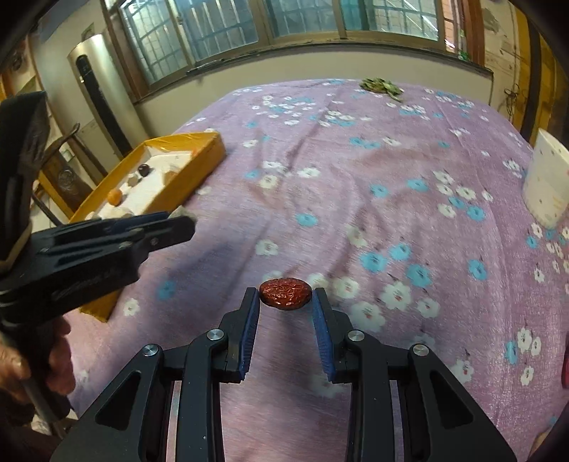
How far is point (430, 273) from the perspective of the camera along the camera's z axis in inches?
5.70

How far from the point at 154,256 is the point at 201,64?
5.525 ft

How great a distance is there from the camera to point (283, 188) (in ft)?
0.75

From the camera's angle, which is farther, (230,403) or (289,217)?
(289,217)

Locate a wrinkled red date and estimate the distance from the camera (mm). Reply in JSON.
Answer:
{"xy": [284, 294], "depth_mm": 118}

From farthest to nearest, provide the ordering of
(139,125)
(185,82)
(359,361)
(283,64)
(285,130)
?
(139,125) → (185,82) → (283,64) → (285,130) → (359,361)

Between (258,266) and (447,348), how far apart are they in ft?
0.55

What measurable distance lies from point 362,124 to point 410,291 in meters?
0.28

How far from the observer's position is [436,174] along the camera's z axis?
20.8 centimetres

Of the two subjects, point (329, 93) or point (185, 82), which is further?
point (185, 82)

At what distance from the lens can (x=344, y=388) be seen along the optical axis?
0.11 meters

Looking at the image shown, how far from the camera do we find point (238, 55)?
3.429ft

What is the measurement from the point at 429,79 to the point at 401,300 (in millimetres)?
1295

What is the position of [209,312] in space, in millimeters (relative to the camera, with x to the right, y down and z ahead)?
(-60, 62, 165)

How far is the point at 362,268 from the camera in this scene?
0.16 metres

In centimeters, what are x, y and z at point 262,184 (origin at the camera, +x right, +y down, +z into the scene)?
(-2.2, -5.8, 23.3)

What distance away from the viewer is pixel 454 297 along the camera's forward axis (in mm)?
127

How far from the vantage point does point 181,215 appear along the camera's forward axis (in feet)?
0.49
